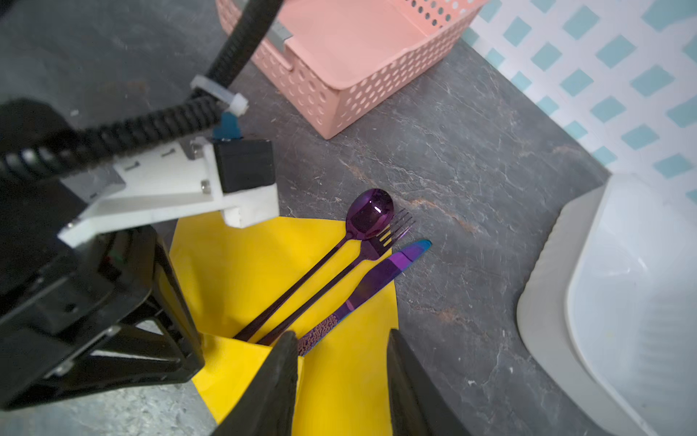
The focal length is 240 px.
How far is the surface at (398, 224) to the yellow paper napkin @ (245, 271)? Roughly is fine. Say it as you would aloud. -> sixteen centimetres
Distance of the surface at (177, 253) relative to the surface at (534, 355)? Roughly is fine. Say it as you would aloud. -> thirty-four centimetres
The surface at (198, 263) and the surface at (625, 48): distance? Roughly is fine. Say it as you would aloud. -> fifty-eight centimetres
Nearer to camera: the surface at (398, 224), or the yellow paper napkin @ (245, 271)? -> the yellow paper napkin @ (245, 271)
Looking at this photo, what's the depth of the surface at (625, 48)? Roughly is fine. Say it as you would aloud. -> thirty-four centimetres
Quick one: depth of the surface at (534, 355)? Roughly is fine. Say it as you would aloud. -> twenty-three centimetres
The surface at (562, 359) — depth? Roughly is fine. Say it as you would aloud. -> twenty-one centimetres
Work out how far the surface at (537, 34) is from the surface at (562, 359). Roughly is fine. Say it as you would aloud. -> forty-four centimetres
